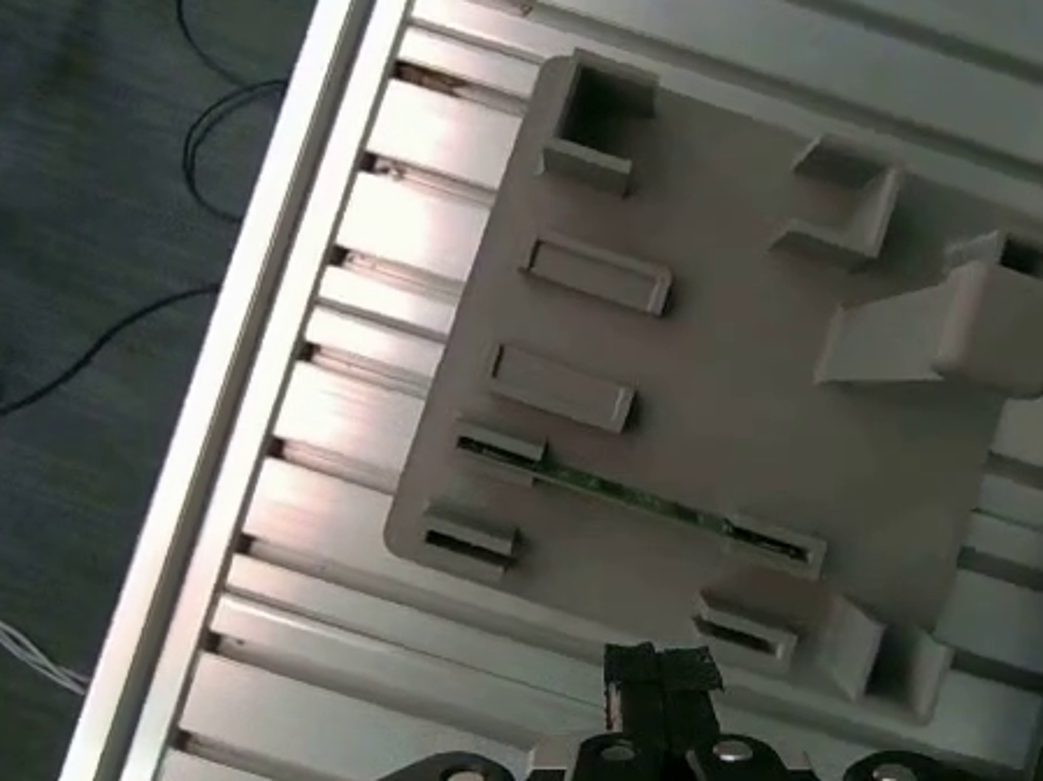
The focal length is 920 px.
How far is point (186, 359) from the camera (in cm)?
119.1
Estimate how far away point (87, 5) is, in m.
1.21
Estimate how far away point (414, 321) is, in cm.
36.7
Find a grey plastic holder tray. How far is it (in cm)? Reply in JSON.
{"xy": [739, 347], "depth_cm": 36.2}
